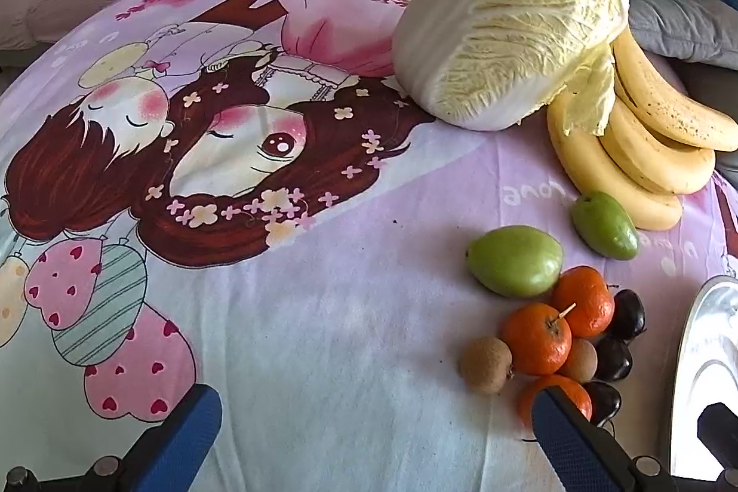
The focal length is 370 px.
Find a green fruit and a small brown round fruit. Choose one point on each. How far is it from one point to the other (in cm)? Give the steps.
Green fruit: pixel (517, 262), depth ≈ 17.4 cm
Small brown round fruit: pixel (487, 356), depth ≈ 16.2 cm
Gap across the image ≈ 4.9 cm
Depth gap = 17.4 - 16.2 = 1.2 cm
Straight-line distance = sqrt(gap across the image^2 + depth gap^2) = sqrt(4.9^2 + 1.2^2) = 5.0 cm
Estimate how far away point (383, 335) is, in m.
0.178
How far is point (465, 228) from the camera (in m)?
0.208
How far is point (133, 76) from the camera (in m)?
0.210
